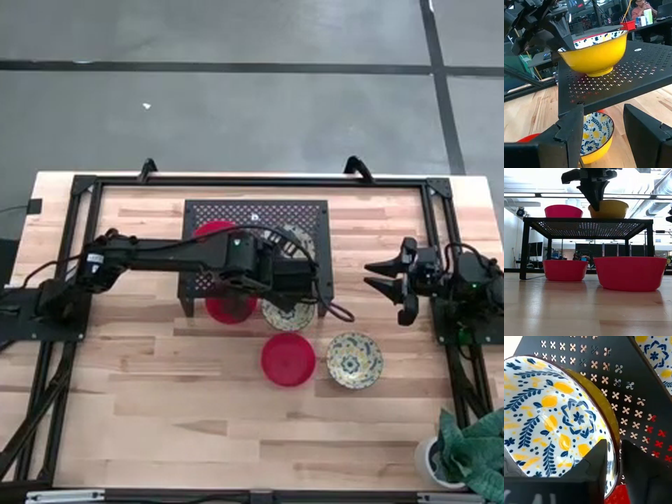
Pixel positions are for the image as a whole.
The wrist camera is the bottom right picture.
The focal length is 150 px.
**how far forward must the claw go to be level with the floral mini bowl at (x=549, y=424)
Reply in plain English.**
The floral mini bowl at (x=549, y=424) lies ahead of the gripper tips, along the gripper axis, by 60 millimetres.

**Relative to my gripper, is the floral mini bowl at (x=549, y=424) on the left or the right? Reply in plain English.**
Aligning the TCP with the floral mini bowl at (x=549, y=424) requires a shift to the left.

